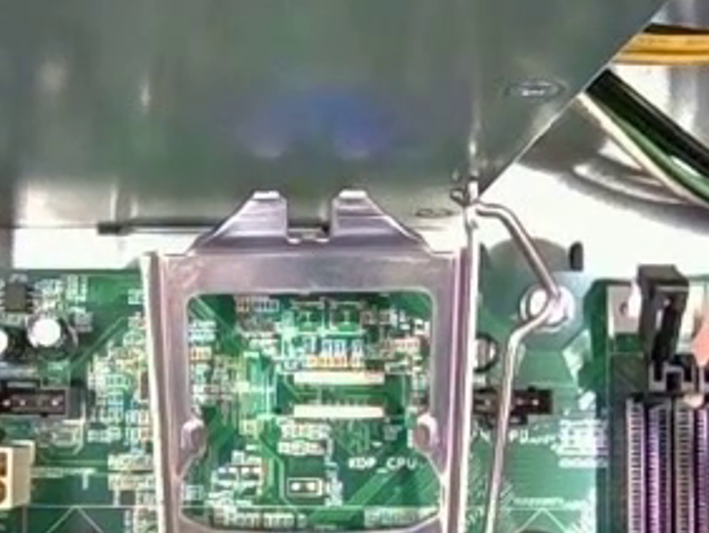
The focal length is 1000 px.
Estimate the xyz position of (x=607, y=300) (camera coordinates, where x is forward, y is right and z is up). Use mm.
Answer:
(172, 42, -6)

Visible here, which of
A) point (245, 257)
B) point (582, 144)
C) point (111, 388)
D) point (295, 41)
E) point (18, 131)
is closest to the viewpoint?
point (295, 41)

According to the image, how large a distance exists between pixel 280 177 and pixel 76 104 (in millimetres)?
40

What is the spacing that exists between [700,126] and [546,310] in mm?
59

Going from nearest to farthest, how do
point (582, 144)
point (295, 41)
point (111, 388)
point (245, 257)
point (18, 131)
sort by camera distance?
point (295, 41) < point (18, 131) < point (245, 257) < point (111, 388) < point (582, 144)

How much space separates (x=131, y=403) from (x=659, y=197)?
100 mm

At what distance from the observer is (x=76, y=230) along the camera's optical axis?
0.172 m

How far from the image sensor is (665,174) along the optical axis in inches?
6.66

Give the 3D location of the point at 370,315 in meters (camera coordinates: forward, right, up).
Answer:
(0.169, 0.003, -0.008)

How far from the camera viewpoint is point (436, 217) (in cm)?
17.1

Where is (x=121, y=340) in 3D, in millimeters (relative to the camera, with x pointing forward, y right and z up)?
(164, -39, -12)

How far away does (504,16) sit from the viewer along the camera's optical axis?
0.288ft

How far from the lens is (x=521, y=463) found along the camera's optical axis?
6.61 inches

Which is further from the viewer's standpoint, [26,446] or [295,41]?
[26,446]

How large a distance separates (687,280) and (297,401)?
0.065 metres

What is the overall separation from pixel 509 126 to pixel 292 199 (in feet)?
0.150

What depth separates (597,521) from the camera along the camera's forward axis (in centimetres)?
16.7

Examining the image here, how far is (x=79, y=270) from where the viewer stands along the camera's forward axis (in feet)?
0.543

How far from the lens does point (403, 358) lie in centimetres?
16.8

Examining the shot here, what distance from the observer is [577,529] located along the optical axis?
0.166 metres

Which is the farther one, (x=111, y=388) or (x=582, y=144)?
(x=582, y=144)

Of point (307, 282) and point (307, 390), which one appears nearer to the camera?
point (307, 282)

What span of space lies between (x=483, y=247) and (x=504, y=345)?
21 mm
